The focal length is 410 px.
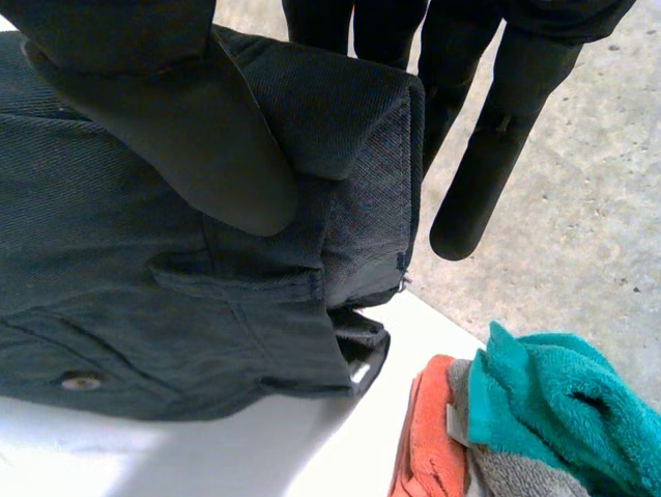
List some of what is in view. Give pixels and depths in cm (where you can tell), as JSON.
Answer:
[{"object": "teal towel", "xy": [559, 395], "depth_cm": 26.8}, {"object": "grey cloth", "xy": [516, 473], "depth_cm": 26.6}, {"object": "button", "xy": [79, 382]}]

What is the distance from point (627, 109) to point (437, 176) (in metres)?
0.258

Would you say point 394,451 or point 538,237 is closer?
point 394,451

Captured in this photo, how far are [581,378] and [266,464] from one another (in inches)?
8.75

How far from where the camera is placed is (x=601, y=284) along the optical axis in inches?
24.08

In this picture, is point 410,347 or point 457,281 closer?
point 410,347

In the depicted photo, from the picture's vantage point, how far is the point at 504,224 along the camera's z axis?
62.5 cm

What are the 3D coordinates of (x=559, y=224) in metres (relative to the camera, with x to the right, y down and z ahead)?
(0.340, -0.035, 0.603)

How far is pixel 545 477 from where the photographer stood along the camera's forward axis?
0.837 feet

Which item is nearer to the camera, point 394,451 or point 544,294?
point 394,451

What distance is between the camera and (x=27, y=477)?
214mm

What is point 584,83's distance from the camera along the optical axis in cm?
54.4

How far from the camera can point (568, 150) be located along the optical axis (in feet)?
1.880

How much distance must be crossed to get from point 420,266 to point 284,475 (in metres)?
0.449

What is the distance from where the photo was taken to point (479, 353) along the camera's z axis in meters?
0.437

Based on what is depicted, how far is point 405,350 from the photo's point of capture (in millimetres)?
527

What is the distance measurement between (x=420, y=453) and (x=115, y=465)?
0.211 m

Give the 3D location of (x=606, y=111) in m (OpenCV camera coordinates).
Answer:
(0.372, -0.184, 0.546)
